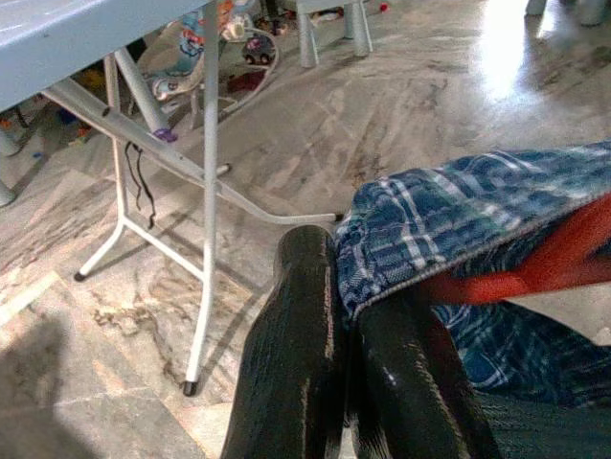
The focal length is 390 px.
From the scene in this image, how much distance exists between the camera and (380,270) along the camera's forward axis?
2.73 inches

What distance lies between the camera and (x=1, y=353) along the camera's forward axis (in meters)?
1.020

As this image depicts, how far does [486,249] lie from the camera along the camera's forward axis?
0.068 m

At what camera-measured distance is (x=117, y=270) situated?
114.9 centimetres

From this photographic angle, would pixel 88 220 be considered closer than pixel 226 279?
No

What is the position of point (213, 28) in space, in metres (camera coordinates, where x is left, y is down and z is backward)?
(0.150, -0.325, -0.626)

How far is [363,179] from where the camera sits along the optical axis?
1.234 meters

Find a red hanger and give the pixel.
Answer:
(545, 263)

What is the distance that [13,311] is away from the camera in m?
1.113

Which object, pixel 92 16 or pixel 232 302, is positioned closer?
pixel 92 16

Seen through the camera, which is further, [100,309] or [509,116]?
[509,116]

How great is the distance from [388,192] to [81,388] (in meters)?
1.057

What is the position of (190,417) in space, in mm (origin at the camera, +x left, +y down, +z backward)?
(245, 399, -825)

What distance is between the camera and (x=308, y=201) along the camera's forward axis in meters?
1.207

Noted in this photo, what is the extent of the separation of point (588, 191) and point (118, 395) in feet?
3.355

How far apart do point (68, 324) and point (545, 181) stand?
3.986 feet

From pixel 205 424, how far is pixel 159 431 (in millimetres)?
101

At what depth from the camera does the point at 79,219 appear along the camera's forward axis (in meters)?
1.349
